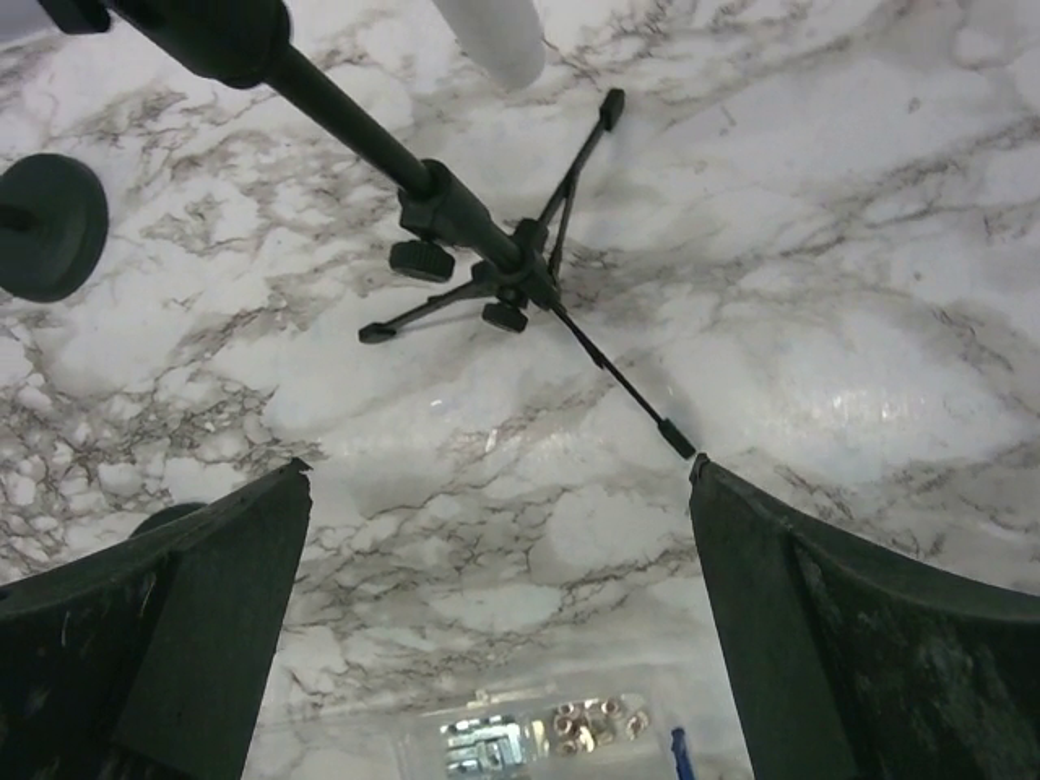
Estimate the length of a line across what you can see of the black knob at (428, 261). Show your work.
Real span ≈ 2.0 cm
Edge pixels: (390, 254), (452, 266)
Span in pixels = √((452 − 390)² + (266 − 254)²) = 63 px
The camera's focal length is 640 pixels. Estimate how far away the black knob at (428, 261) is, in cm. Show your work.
Depth = focal length × real span ÷ span in pixels = 640 × 2.0 ÷ 63 = 20.3 cm
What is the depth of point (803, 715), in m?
0.091
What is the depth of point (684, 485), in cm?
32.7
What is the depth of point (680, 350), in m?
0.332
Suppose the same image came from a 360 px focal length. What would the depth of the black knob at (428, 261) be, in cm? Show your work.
Depth = focal length × real span ÷ span in pixels = 360 × 2.0 ÷ 63 = 11.4 cm
